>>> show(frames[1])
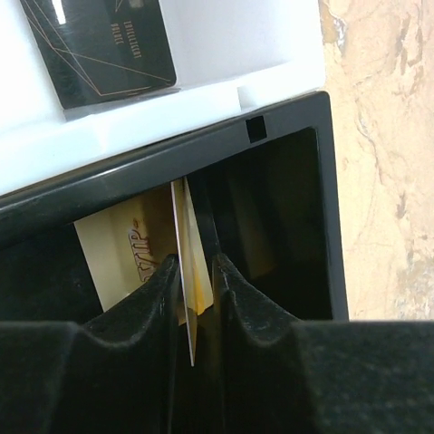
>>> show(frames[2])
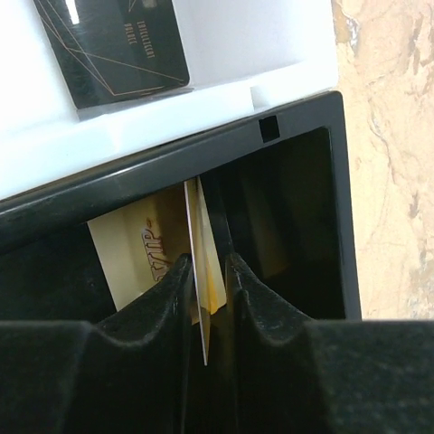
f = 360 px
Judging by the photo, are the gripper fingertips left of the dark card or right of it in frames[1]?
Right
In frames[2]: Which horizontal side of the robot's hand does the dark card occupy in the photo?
Left
